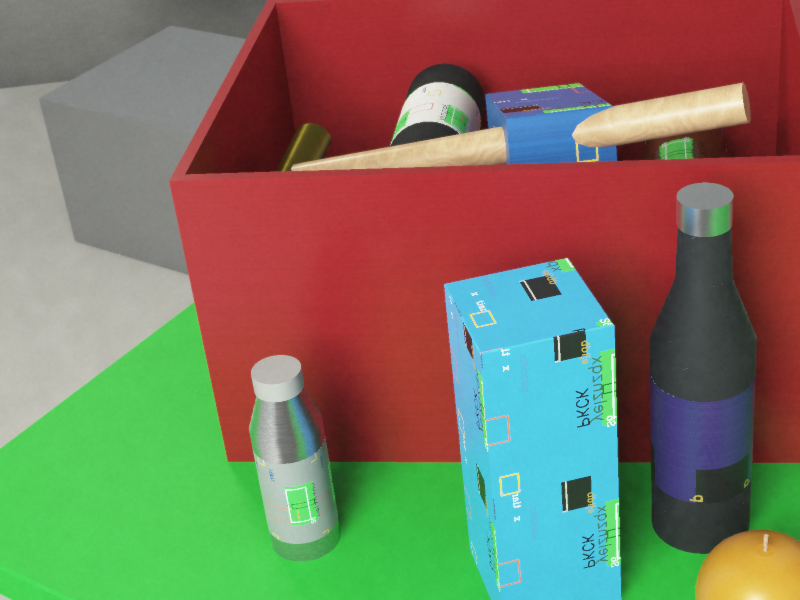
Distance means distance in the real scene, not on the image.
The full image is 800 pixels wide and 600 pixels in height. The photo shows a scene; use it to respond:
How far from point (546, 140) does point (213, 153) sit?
21.9 cm

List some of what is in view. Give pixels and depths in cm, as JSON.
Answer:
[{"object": "box", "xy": [537, 432], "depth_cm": 77.1}]

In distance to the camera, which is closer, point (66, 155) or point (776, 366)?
point (776, 366)

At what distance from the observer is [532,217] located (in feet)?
2.84

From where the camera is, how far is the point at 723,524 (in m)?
0.87

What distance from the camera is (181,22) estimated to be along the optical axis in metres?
3.42

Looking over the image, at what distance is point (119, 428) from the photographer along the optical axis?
1048 millimetres

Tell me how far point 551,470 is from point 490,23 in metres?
0.45

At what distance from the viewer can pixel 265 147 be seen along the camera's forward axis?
1.09 meters

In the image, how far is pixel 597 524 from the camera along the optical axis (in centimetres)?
81.5

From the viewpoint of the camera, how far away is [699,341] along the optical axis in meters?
0.80

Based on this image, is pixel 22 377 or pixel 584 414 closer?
pixel 584 414

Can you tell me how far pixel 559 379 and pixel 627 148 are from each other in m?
0.44

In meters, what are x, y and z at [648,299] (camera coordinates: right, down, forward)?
(0.152, 0.000, 0.888)

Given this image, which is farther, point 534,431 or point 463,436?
point 463,436

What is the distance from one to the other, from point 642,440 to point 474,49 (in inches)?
13.90

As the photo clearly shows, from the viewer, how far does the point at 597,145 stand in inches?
35.86

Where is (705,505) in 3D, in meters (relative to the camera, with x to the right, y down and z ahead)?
(0.181, 0.122, 0.858)
